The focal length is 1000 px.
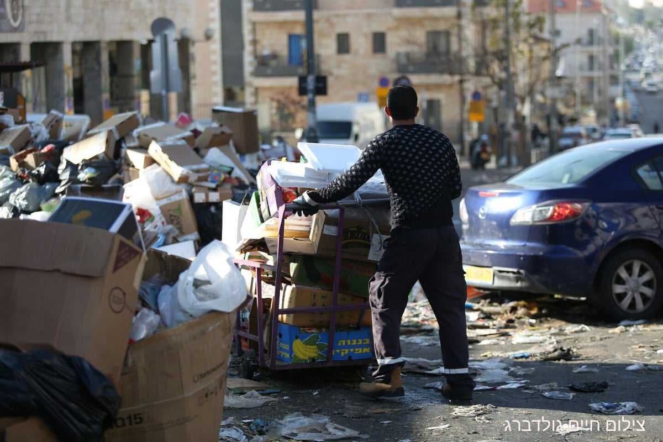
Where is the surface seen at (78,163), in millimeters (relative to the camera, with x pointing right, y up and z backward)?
(-2728, 622, -10820)

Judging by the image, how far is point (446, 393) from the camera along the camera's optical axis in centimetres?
584

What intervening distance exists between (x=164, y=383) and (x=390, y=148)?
2009 millimetres

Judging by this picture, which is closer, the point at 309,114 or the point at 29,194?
the point at 29,194

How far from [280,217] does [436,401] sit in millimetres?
1395

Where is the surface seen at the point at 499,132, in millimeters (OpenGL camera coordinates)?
(7456, 3905, -44531)

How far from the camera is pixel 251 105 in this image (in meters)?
58.1

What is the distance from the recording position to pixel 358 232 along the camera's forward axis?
20.1ft

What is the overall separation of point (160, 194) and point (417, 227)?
16.9 ft

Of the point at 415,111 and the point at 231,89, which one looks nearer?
the point at 415,111

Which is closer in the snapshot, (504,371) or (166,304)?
(166,304)

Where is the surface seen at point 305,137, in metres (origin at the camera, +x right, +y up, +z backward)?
(-0.60, 1.95, -23.61)

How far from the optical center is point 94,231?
13.1 feet

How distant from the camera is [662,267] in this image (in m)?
8.36

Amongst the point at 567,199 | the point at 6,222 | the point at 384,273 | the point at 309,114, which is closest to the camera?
the point at 6,222

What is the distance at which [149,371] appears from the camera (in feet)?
13.8

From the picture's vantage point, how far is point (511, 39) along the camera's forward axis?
4672 centimetres

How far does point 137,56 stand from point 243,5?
2644cm

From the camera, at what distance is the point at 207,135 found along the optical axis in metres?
11.7

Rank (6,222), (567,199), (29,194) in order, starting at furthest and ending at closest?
(29,194)
(567,199)
(6,222)

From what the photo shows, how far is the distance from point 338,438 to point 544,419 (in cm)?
115

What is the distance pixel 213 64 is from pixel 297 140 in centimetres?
2036

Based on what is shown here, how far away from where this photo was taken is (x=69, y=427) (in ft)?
12.3
